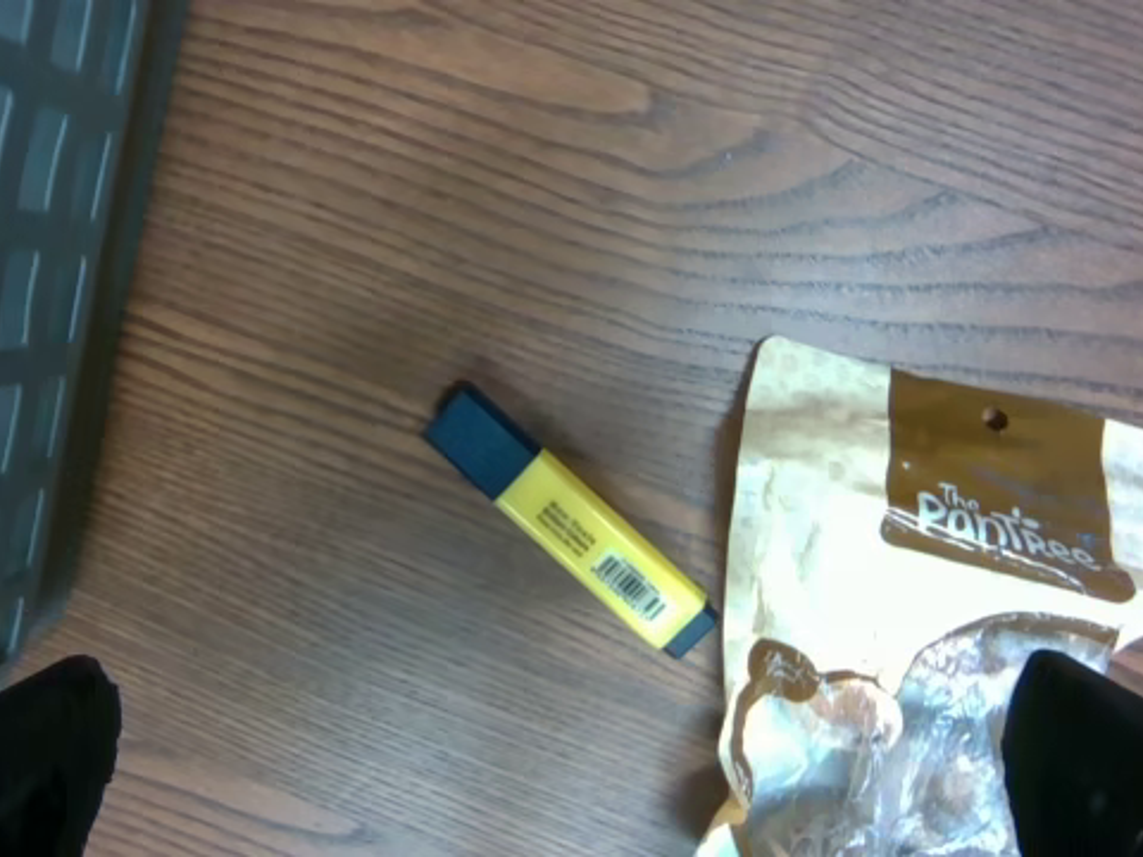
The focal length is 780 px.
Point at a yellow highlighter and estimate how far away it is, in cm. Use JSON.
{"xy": [494, 453], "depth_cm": 25.2}
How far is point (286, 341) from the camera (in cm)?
27.0
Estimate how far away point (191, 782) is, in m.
0.30
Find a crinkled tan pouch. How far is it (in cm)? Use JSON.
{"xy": [977, 527], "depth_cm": 22.5}
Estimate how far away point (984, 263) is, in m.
0.25
